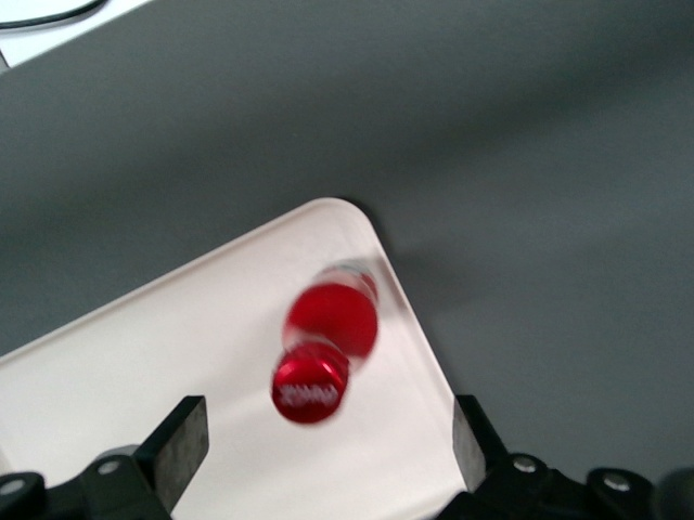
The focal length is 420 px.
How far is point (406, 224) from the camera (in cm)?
32.0
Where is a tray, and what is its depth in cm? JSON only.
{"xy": [85, 390], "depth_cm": 33.6}
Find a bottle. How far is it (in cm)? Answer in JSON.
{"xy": [331, 322], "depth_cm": 21.2}
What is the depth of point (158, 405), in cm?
33.6
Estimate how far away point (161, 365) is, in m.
0.333
